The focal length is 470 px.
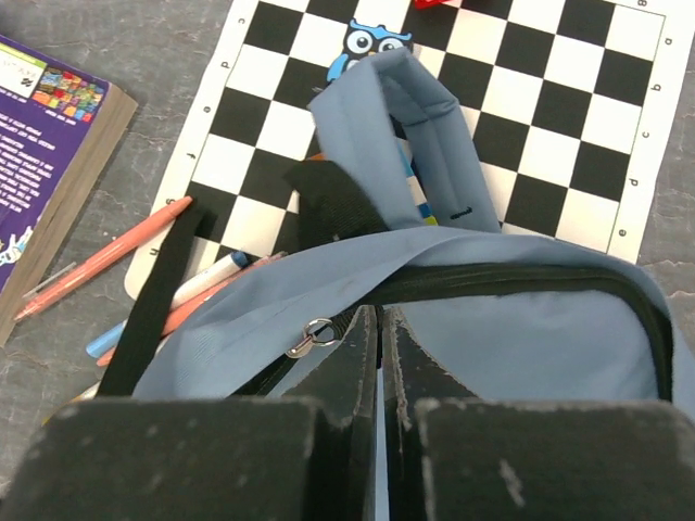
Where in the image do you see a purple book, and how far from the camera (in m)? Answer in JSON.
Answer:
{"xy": [4, 152], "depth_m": 0.344}

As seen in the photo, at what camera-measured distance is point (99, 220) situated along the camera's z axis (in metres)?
0.35

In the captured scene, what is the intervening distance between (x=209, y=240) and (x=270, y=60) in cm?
14.1

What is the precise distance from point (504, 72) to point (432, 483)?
35.5 centimetres

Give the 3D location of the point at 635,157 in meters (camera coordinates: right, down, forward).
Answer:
(0.204, -0.073, 0.314)

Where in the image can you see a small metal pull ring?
[311,331]

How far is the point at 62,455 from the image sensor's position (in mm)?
33

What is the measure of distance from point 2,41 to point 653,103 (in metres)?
0.47

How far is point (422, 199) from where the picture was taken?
0.987 ft

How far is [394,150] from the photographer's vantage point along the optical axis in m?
0.24

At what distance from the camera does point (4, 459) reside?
0.34 m

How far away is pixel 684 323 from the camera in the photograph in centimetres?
29.7

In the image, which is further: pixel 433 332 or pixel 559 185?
pixel 559 185

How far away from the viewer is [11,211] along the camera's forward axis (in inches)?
13.24

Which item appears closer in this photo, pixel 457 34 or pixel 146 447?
pixel 146 447

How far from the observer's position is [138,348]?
0.32 meters

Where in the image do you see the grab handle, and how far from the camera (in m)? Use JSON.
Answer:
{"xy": [411, 128], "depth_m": 0.314}

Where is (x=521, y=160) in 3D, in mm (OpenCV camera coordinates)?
(124, -71, 322)

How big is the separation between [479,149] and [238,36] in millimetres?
199

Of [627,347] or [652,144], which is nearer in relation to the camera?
[627,347]
